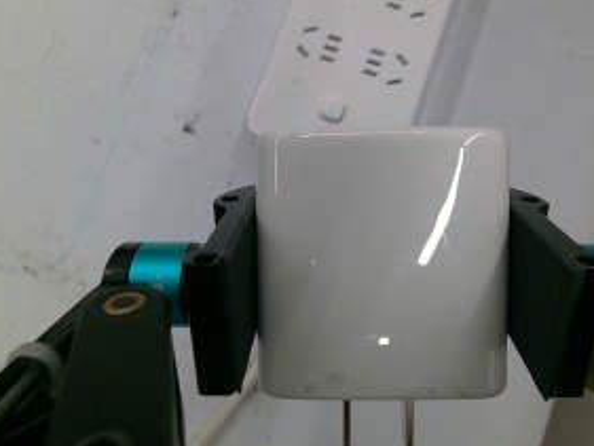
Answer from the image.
pixel of the white charger: <383, 265>
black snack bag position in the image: Not visible.
